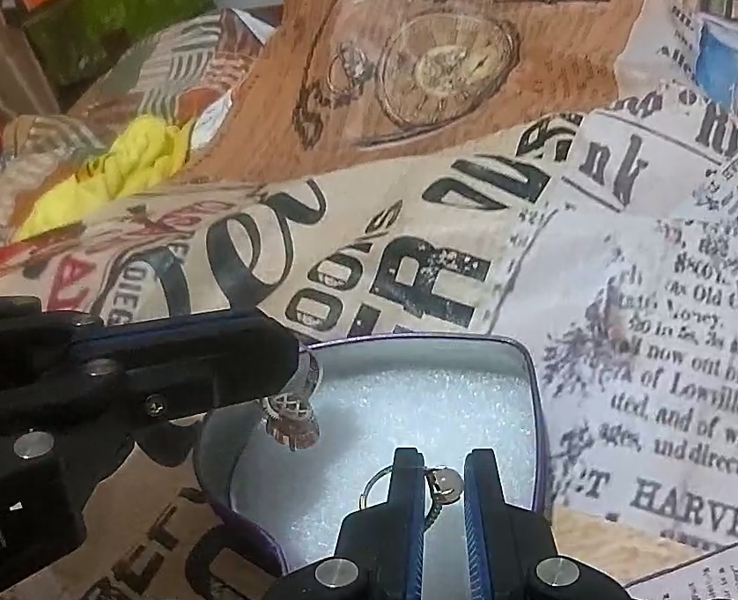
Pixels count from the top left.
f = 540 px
Q1. depth check: the point at (x=345, y=470) beyond the point at (x=326, y=329)?
A: Yes
B: No
A1. B

Q2. Between the point at (x=408, y=52) and the point at (x=343, y=305), how far is it?
A: 18 cm
B: 33 cm
A2. B

Q3. Which lies at the greater depth: the point at (x=343, y=305) or the point at (x=321, y=542)?
A: the point at (x=343, y=305)
B: the point at (x=321, y=542)
A3. A

Q4. How much distance separates the camera from the point at (x=590, y=599)?
A: 10 cm
B: 7 cm
A4. B

